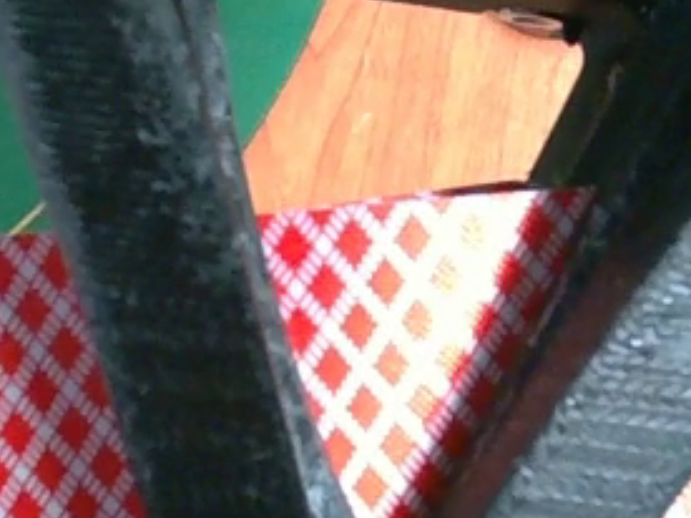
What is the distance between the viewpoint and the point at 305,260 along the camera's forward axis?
0.065 metres

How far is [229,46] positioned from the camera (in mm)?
285

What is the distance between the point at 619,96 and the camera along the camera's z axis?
0.081 metres

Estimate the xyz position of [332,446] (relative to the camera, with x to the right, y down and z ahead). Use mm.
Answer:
(-1, 12, 64)

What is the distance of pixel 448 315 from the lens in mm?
65

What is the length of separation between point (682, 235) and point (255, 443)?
0.025m

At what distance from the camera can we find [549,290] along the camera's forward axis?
0.065 meters

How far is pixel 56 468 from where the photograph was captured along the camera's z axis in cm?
6.5

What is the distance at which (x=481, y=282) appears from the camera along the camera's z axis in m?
0.065

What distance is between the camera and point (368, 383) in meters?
0.065

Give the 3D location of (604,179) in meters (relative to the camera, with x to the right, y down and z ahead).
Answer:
(0.016, -0.005, 0.066)

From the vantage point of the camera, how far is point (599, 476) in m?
0.056

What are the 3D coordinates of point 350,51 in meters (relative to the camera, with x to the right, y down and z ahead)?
(0.001, -0.059, 0.285)

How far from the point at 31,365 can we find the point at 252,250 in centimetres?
2.3

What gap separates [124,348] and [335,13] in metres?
0.247

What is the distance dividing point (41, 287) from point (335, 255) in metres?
0.020

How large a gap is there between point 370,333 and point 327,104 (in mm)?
222
